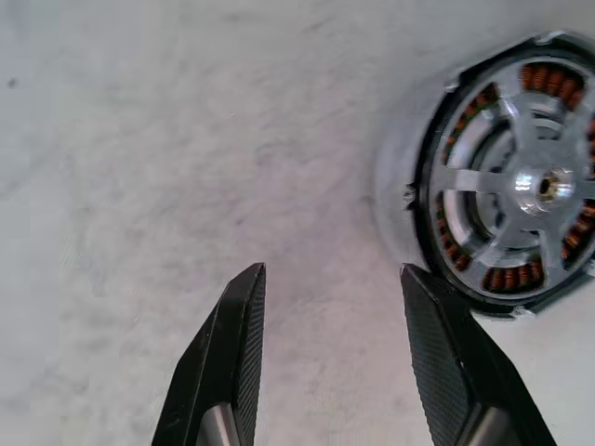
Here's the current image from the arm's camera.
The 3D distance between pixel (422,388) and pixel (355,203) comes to 7.4cm.
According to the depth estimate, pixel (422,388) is 8.3cm from the camera.
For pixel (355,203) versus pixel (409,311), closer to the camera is pixel (409,311).
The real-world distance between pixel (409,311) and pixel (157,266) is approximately 8.4cm.
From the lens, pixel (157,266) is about 12.7cm away.
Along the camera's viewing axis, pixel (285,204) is 13.5cm out.
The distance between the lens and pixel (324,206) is 13.9cm.
